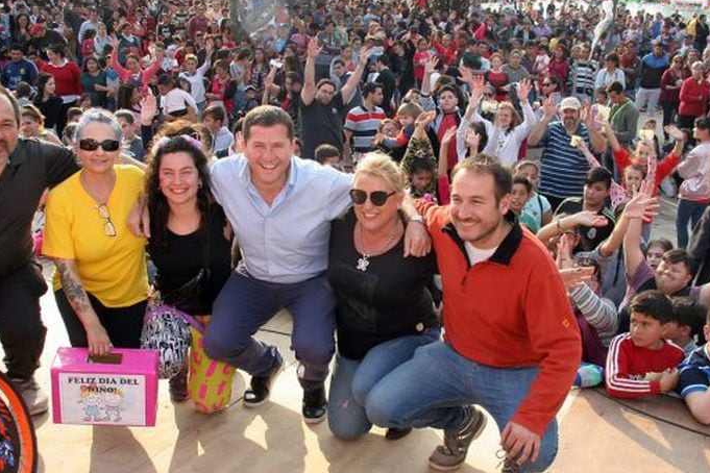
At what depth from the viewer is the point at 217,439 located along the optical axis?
4071 mm

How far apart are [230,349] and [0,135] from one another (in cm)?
148

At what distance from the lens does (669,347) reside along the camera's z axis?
4456 millimetres

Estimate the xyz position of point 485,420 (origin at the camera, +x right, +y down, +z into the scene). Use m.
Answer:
(0.62, 0.87, 3.91)

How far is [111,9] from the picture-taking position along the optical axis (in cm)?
2592

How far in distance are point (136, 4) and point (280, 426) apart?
2707cm

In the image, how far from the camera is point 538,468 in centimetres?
346

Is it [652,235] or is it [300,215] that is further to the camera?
[652,235]

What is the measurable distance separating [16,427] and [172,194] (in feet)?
4.02

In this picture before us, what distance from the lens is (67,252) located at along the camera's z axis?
3.95m

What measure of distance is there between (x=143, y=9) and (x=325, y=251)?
83.8ft

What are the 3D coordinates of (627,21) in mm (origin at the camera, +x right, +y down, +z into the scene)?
(8894, -7035, 27034)

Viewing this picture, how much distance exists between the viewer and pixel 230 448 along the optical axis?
13.1ft

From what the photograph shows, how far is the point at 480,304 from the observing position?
3423 mm

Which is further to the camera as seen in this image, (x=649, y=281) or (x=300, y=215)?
(x=649, y=281)

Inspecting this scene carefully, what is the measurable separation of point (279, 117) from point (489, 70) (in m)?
10.4

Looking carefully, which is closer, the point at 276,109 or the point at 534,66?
the point at 276,109

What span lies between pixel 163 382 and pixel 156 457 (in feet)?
2.83

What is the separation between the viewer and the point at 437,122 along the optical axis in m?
9.88

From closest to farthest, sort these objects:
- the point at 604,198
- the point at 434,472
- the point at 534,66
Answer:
the point at 434,472 < the point at 604,198 < the point at 534,66

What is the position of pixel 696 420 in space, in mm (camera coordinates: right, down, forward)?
(1754, 944, 4213)

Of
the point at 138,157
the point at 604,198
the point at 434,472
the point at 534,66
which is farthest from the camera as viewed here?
the point at 534,66

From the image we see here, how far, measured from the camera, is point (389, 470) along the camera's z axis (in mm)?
3807
